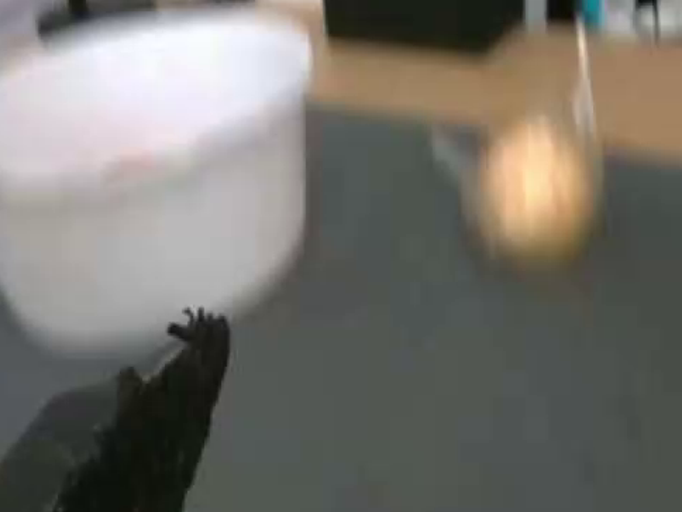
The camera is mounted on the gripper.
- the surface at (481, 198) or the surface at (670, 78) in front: surface at (481, 198)
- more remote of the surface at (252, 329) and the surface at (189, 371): surface at (252, 329)
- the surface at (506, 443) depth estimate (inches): 12.6
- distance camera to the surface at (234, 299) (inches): 16.8
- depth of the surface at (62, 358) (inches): 16.9
